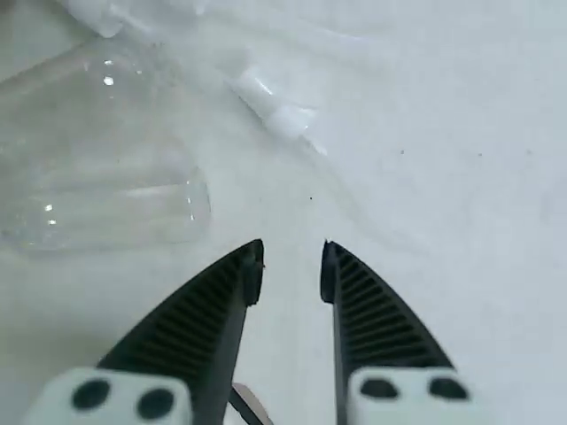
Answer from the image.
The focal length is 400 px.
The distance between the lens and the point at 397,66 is 20 cm.
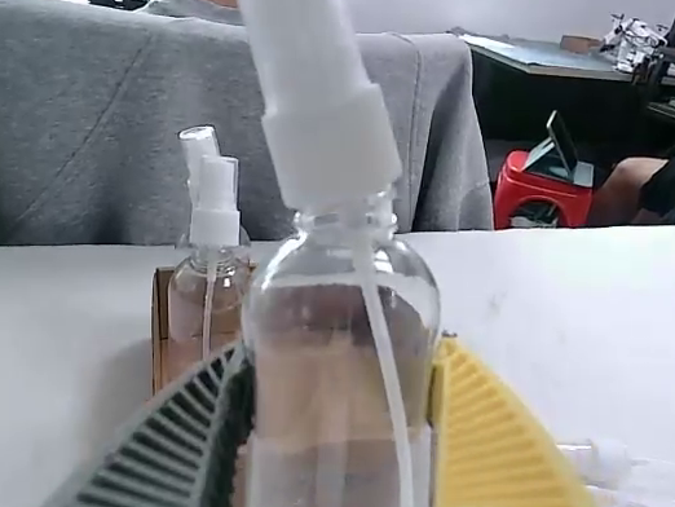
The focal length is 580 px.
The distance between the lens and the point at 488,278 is 50 cm.
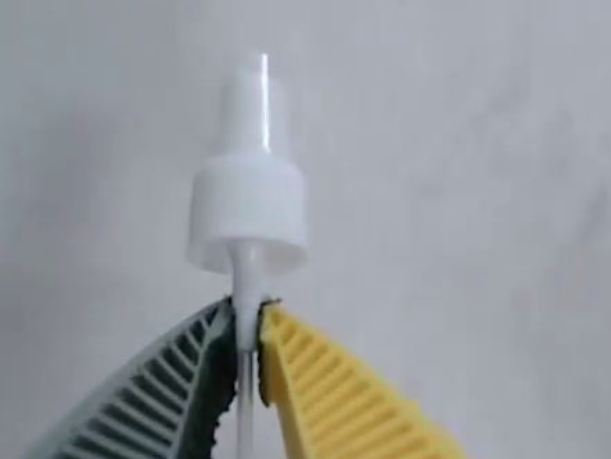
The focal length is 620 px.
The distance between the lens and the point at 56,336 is 21 cm.
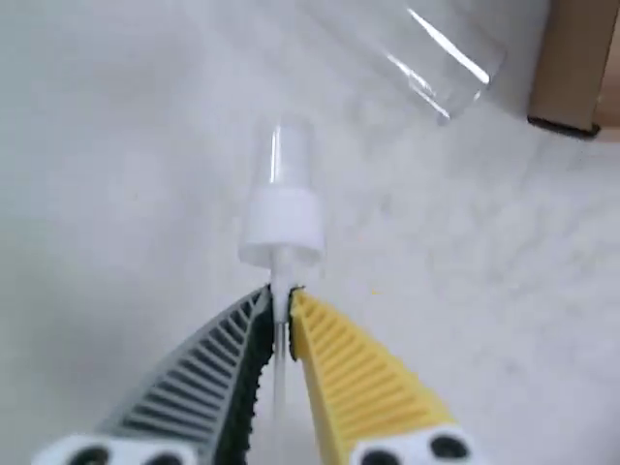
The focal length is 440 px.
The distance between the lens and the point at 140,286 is 24 cm.
